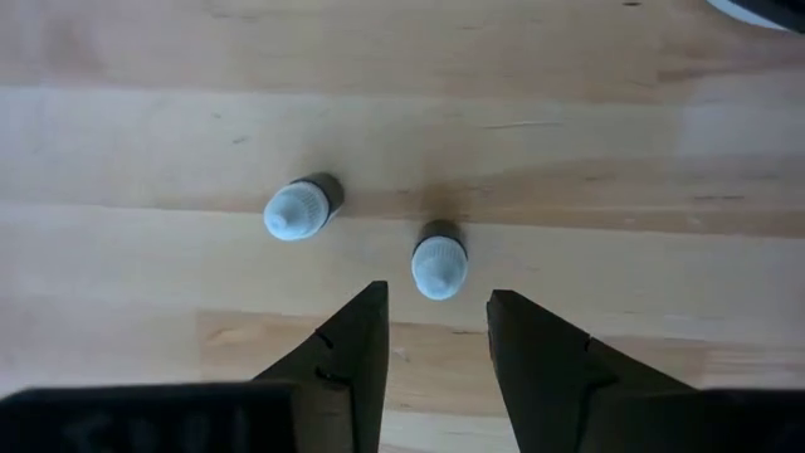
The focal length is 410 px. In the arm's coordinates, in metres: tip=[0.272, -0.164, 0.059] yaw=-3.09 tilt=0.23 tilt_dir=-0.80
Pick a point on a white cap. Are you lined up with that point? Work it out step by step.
White cap: at (440, 256)
Where the gripper would land: (446, 286)
Offset right in the picture ≈ -0.002 m
Offset up in the picture ≈ 0.008 m
Picture right, in the arm's axes = (cos(yaw), sin(yaw)) = (cos(-3.09), sin(-3.09)) = (-0.999, -0.052)
Picture up, in the arm's axes = (-sin(yaw), cos(yaw)) = (0.052, -0.999)
Move = offset right · picture right + offset up · picture up = -0.002 · (-0.999, -0.052) + 0.008 · (0.052, -0.999) = (0.002, -0.008) m
Goal = tip + move = (0.272, -0.164) + (0.002, -0.008) = (0.274, -0.172) m
Length of the move = √(0.002² + (-0.008)²) = 0.008 m
Lined up (within 0.02 m)? 0.008 < 0.02, so yes
